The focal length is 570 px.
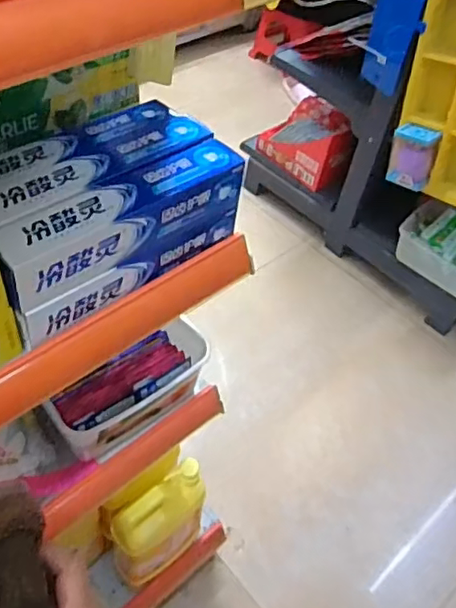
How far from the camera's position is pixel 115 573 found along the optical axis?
0.943m

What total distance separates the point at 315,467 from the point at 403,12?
95.3 centimetres

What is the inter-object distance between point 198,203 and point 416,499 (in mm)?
941

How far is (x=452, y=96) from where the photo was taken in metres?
1.168

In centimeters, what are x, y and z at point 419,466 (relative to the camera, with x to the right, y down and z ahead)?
(38.1, 31.9, 125.8)

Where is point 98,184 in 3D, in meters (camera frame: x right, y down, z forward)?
(-0.109, -0.101, 0.458)

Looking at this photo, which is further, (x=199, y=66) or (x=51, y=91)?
(x=199, y=66)

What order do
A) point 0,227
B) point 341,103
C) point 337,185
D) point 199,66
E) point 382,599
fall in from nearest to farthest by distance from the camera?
point 0,227
point 382,599
point 341,103
point 337,185
point 199,66

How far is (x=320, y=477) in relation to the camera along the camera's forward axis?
1.267m

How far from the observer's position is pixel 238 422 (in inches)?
53.76

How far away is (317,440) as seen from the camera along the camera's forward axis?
133.4 cm

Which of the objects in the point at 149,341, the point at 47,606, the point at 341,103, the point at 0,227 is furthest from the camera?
the point at 341,103

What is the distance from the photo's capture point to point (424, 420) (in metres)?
1.340

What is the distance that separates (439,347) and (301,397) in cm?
47.5

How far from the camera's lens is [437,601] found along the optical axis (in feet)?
3.442

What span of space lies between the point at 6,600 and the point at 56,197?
0.276 m

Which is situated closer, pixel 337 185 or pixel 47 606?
pixel 47 606

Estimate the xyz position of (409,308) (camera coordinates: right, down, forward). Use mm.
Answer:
(502, -1, 1687)

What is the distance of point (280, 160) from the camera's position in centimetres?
182.2

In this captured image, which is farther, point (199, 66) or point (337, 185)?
point (199, 66)

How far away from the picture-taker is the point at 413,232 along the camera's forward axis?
155.3 cm

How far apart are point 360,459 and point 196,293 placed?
873 mm

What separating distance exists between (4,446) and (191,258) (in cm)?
31.4
